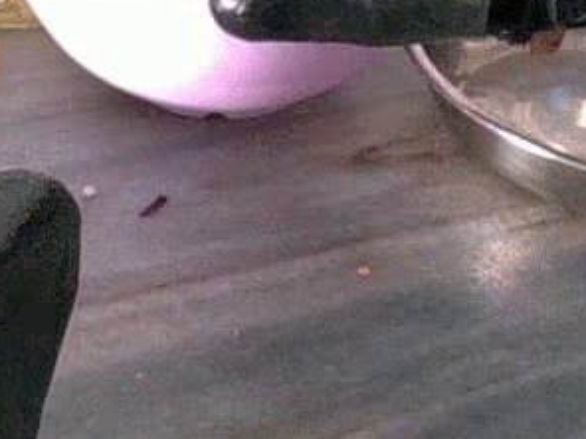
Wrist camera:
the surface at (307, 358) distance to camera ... 0.182 metres
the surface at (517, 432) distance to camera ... 0.170 metres
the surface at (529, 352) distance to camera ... 0.187 metres
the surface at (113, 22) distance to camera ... 0.205 metres
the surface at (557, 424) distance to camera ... 0.172 metres
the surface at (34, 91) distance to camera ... 0.267 metres
